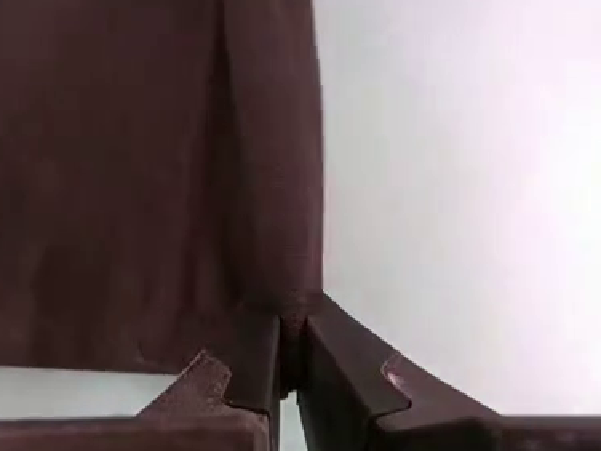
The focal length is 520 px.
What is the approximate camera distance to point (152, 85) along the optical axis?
149 mm

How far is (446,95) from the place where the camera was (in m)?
0.21

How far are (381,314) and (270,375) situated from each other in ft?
0.37

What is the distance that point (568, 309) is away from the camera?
20.3cm

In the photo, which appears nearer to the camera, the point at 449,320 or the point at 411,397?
the point at 411,397

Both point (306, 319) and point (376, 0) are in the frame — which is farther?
point (376, 0)

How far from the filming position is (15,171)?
14.2 centimetres

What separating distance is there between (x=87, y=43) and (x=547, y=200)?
0.581ft

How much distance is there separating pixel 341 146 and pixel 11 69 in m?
0.11

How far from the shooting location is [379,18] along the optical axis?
0.21 meters

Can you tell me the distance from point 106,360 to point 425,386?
0.328 ft

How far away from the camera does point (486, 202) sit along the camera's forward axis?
0.664 ft

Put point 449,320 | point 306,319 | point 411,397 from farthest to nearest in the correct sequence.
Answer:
point 449,320 → point 306,319 → point 411,397

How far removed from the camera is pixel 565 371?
195 millimetres

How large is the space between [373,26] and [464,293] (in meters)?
0.11

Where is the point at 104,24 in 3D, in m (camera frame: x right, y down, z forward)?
(-0.060, -0.061, 0.151)

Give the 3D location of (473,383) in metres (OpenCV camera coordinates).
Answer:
(0.058, 0.053, 0.182)

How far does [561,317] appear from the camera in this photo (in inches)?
7.90

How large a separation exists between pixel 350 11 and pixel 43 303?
0.505 feet

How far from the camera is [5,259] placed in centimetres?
13.8

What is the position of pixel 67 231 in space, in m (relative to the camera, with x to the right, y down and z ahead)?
(-0.067, 0.002, 0.142)

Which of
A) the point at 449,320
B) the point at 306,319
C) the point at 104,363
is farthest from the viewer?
the point at 449,320

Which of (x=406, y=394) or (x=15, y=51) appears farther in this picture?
(x=15, y=51)
